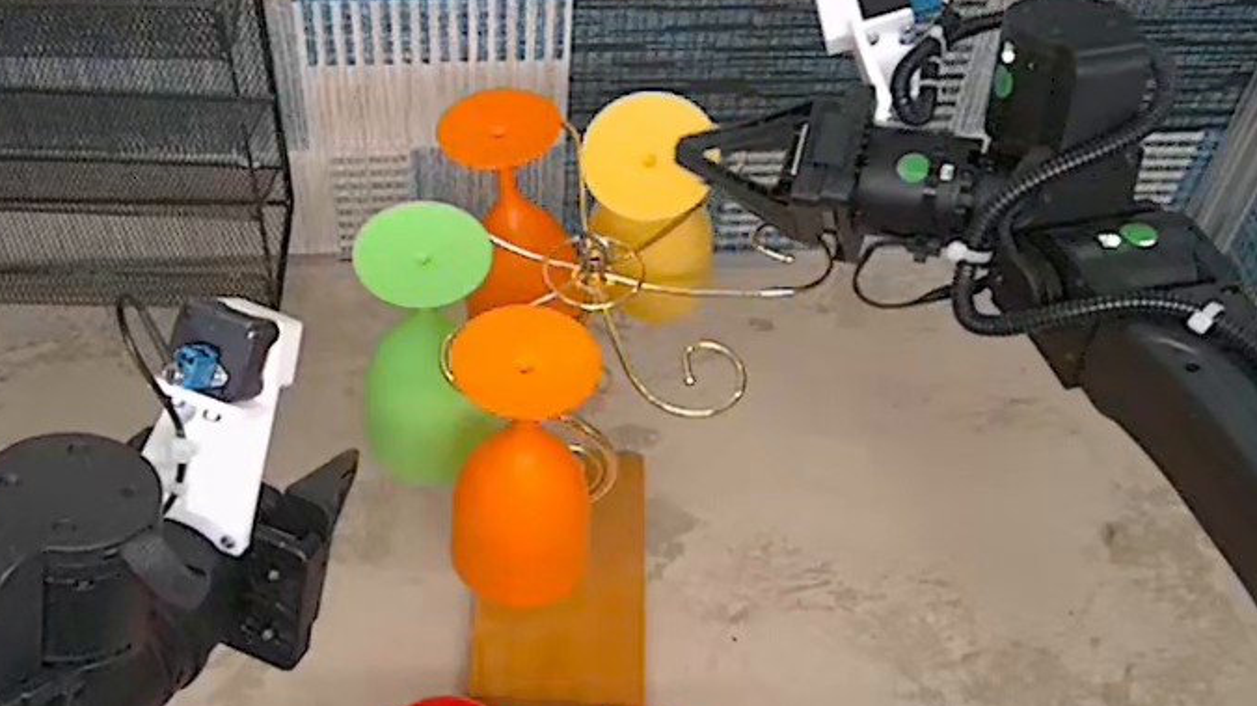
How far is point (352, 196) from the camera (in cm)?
122.6
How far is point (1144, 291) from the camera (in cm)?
61.0
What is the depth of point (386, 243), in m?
0.771
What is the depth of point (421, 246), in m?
0.767
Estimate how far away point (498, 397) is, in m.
0.700
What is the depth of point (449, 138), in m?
0.845
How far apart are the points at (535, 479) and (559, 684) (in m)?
0.261
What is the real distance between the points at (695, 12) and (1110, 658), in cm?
56.4
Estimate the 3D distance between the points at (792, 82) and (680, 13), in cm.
11.9
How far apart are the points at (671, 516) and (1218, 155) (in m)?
0.581
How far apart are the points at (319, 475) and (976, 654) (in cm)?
60.5
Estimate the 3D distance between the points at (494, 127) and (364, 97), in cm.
32.8
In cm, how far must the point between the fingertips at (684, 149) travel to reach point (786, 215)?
7.7
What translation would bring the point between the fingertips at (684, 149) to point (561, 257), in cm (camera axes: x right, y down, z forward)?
-6.6, 5.7, 1.6
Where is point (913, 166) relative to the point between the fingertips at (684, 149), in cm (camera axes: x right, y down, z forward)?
10.4, 2.1, -6.8
